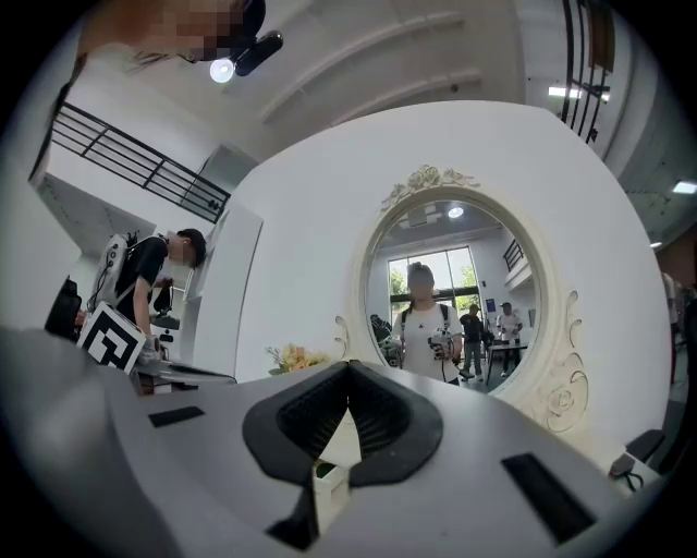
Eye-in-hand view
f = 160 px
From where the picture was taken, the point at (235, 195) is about 2276 millimetres away.
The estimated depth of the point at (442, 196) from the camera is 433 millimetres.
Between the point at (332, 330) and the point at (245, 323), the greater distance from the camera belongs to the point at (245, 323).
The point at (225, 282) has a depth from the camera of 838 millimetres.
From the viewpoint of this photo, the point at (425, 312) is 397 millimetres away.
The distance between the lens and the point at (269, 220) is 1041 millimetres.
